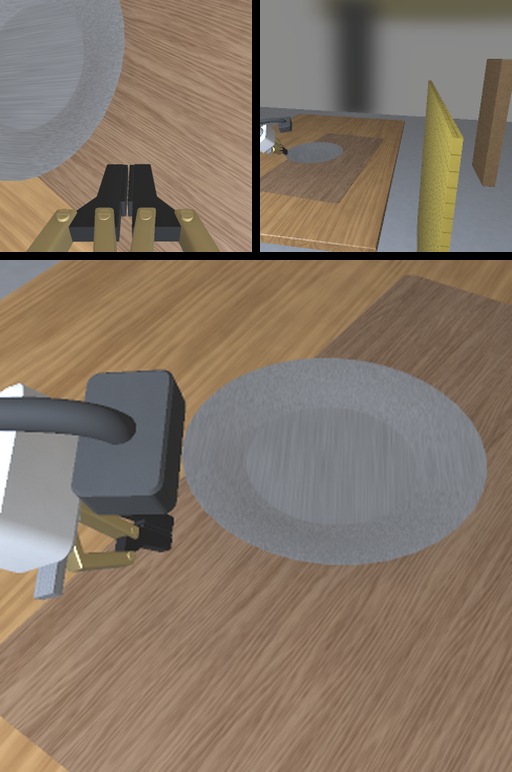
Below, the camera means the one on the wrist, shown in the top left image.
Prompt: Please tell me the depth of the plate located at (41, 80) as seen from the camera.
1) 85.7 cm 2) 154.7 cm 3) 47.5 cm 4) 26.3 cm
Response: 4

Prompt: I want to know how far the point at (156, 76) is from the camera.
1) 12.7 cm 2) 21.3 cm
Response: 2

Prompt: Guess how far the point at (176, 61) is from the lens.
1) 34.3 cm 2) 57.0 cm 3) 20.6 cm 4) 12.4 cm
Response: 3

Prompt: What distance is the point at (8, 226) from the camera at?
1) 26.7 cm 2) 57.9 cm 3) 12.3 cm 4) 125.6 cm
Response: 1

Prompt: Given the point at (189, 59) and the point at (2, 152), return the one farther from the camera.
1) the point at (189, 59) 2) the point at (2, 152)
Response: 2

